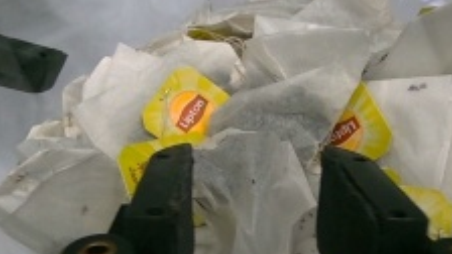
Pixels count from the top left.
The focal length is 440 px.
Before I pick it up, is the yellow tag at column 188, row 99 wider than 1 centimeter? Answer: Yes
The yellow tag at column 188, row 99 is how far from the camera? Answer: The depth of the yellow tag at column 188, row 99 is 14.6 centimeters.
